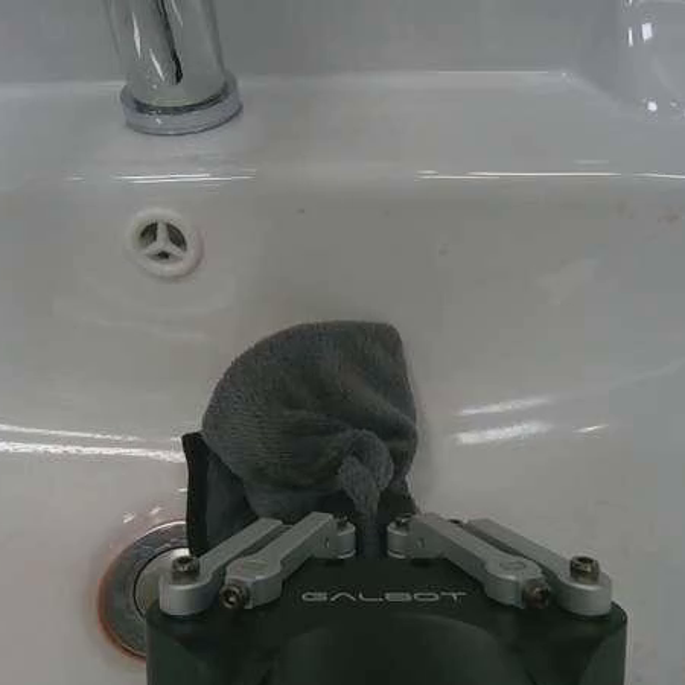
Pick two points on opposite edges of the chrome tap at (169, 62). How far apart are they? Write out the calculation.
Actual size: about 4.0 cm
Edges: (124, 70), (221, 55)
Apparent size = sqrt((221 - 124)^2 + (70 - 55)^2) = 98 px
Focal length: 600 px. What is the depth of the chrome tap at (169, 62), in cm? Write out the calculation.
Distance from the camera = focal length * actual size / apparent size = 600 * 4.0 / 98 = 24.5 cm
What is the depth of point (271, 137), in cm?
24.8
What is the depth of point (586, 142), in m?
0.237
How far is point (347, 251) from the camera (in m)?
0.237
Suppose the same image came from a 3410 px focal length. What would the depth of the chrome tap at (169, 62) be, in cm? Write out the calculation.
Distance from the camera = focal length * actual size / apparent size = 3410 * 4.0 / 98 = 139.2 cm
